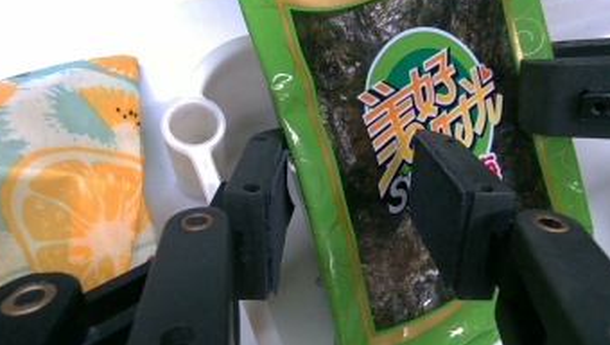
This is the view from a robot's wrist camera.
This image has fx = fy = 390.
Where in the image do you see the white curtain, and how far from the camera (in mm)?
not visible

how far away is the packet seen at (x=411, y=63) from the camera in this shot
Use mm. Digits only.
109

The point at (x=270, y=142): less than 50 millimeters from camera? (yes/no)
no

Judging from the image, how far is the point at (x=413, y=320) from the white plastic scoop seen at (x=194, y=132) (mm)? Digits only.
79

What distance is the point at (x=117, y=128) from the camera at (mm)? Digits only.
117

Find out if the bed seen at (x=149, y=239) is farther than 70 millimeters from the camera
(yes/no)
bed not visible

